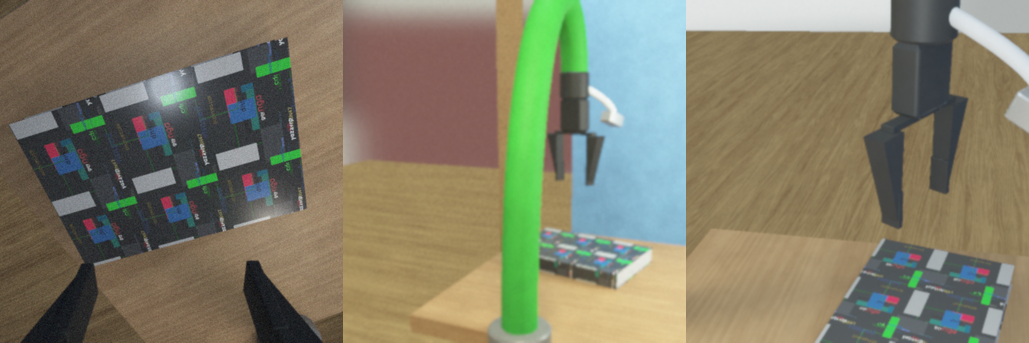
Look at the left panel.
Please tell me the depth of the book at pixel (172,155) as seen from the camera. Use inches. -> 9.9 inches or so.
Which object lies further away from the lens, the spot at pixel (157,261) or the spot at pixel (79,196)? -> The spot at pixel (157,261) sits farther back.
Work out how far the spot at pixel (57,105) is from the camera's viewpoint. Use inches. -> I'd estimate 10.2 inches.
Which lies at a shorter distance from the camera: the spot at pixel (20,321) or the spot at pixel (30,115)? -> The spot at pixel (30,115) is nearer.
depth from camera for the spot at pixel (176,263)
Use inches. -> I'd say 13.3 inches.
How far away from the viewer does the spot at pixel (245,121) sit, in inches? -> Approximately 9.5 inches.
